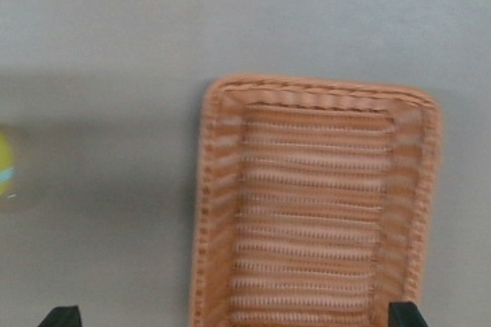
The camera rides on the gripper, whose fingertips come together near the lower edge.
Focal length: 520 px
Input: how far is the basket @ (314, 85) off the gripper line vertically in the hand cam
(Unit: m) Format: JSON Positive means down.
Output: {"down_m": -0.056}
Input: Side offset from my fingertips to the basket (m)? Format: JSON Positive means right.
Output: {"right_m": 0.060}
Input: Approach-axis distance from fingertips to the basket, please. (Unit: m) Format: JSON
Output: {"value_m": 0.379}
